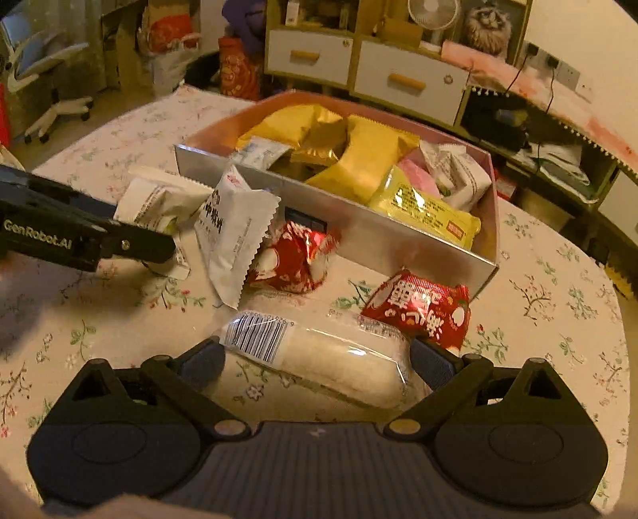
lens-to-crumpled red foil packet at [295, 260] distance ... 6.2 in
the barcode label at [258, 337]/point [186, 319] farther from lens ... point [186, 319]
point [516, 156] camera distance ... 28.3 in
